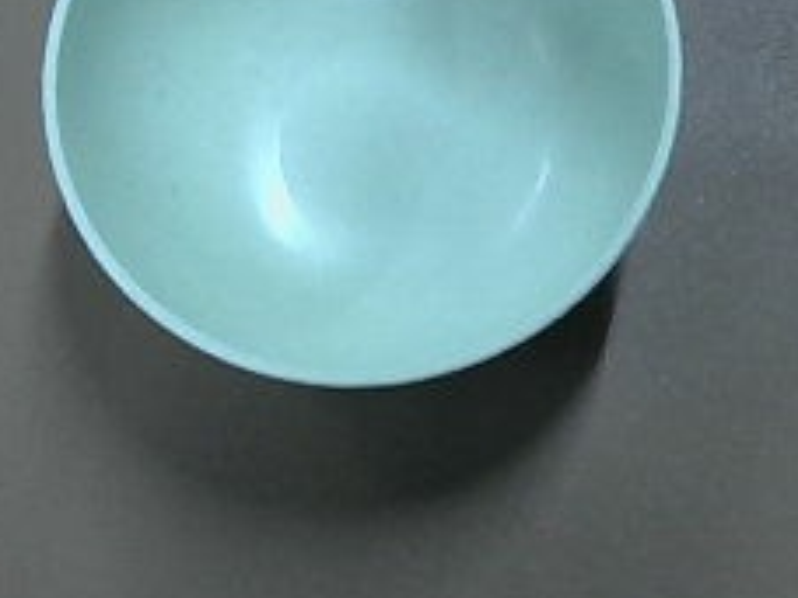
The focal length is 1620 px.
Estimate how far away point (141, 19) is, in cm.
36.2
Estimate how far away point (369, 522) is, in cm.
37.4
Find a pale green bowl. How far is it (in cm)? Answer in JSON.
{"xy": [369, 57], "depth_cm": 38.9}
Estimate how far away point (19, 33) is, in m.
0.403
